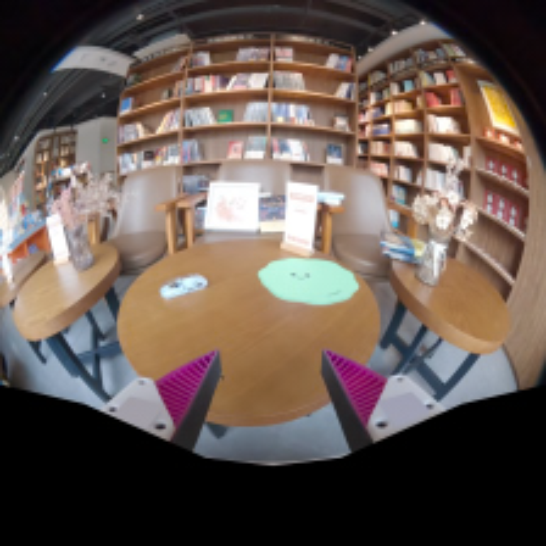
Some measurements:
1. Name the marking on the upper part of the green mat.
A simple smiling face
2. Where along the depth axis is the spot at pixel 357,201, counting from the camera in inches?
About 47.6 in
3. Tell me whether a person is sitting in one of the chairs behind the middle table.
No, nobody is sitting in those chairs.
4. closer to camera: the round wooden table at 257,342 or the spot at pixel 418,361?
The round wooden table at 257,342
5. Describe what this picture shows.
A two-fingered gripper faces a round wooden table holding a green mat, a small pale patterned object and upright signs, with side tables, brown chairs and tall bookshelves around it.
